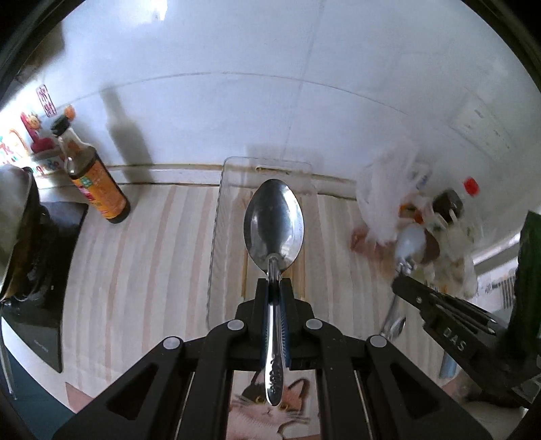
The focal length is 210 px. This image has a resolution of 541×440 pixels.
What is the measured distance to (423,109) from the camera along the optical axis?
213mm

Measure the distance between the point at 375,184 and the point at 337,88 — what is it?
160 millimetres

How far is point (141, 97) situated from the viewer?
0.707ft

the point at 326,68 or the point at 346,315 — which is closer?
the point at 326,68

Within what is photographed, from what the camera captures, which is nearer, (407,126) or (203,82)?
(203,82)

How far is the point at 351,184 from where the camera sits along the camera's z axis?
1.297 ft

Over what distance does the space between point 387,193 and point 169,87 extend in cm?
35.9

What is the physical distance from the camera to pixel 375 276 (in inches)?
14.17

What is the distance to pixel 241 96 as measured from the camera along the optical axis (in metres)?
0.238

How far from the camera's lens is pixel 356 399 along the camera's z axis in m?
0.040

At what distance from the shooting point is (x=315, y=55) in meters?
0.177

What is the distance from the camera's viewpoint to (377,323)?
0.320 meters

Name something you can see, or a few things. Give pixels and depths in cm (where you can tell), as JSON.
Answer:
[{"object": "dark sauce bottle", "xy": [93, 183]}, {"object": "clear plastic basket", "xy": [216, 237]}, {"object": "steel spoon", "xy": [274, 222], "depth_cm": 13.0}, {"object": "black stove", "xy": [41, 271]}]

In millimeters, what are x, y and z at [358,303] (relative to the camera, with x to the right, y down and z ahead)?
(157, 132, 334)

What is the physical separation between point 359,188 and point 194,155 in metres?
0.299

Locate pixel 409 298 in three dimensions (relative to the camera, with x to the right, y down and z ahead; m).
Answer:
(0.128, 0.064, 0.154)

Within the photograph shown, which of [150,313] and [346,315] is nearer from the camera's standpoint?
[150,313]

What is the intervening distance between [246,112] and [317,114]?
0.337 ft
